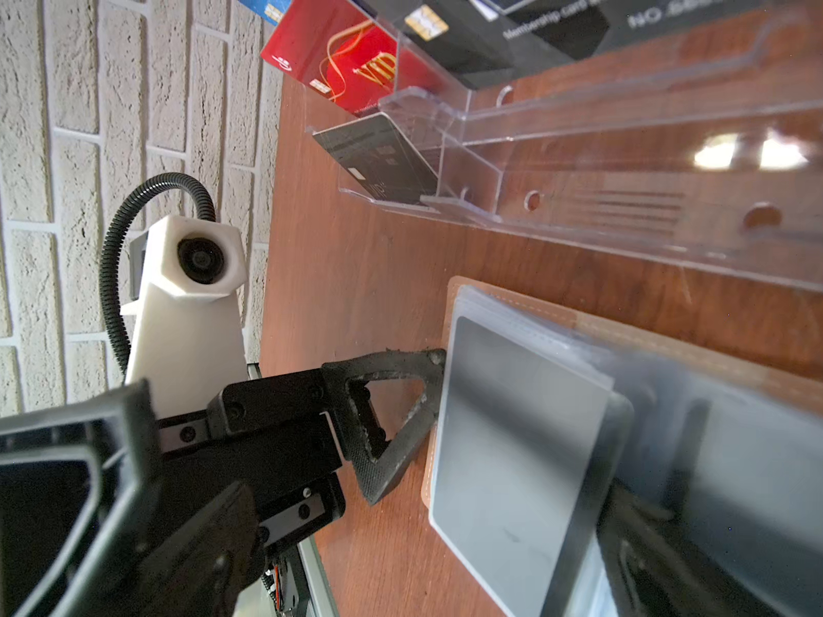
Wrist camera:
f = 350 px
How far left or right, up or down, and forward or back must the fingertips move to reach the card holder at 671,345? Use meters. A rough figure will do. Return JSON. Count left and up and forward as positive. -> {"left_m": -0.06, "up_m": 0.04, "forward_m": 0.01}
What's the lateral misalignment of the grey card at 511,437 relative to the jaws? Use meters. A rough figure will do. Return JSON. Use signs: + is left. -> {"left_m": -0.03}
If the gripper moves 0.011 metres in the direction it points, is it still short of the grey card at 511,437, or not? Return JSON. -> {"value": true}
